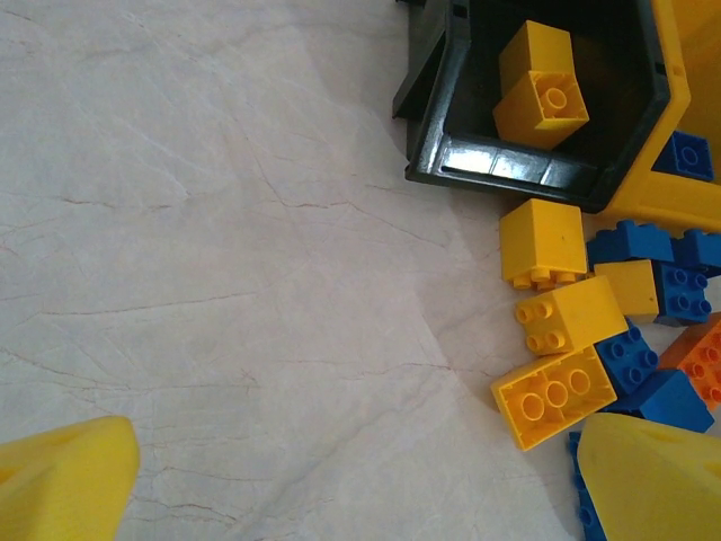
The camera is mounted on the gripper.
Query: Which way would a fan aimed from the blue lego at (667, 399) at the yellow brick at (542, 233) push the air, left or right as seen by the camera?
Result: Left.
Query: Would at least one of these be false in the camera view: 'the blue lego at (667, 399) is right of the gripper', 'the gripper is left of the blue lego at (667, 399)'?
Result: No.
